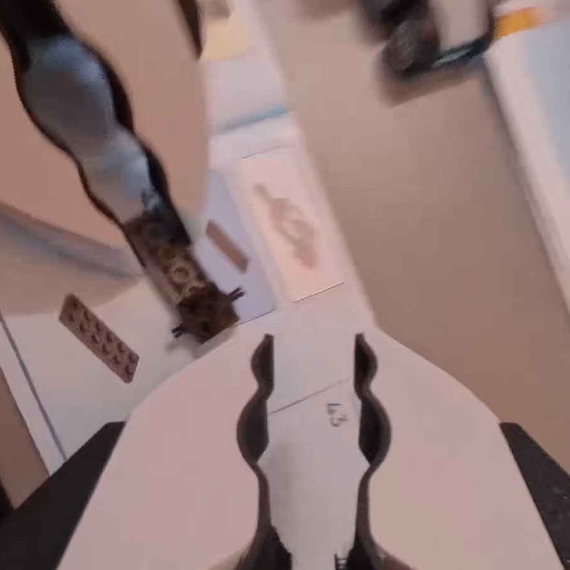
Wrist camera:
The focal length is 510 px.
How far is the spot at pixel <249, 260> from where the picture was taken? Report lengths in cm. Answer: 19.3 cm from the camera.
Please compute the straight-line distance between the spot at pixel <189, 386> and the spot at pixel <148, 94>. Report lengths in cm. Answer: Roughly 8.6 cm.
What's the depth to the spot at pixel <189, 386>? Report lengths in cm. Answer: Roughly 10.4 cm from the viewpoint.
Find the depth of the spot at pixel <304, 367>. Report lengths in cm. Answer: It's roughly 18.9 cm from the lens.
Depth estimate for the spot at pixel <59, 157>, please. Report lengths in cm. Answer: Roughly 14.7 cm.
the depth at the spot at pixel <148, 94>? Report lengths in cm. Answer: Looks like 15.0 cm.
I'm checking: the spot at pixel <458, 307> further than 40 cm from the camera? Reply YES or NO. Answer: NO
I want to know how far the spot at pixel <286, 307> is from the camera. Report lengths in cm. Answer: 19.2 cm, roughly.
